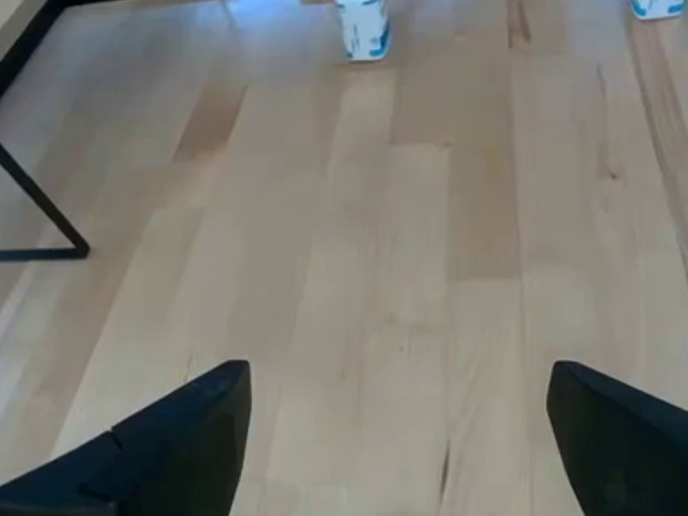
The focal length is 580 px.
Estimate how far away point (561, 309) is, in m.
0.342
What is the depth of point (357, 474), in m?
0.309
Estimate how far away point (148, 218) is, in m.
0.457
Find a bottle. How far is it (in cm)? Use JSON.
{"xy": [362, 4], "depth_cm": 47.6}
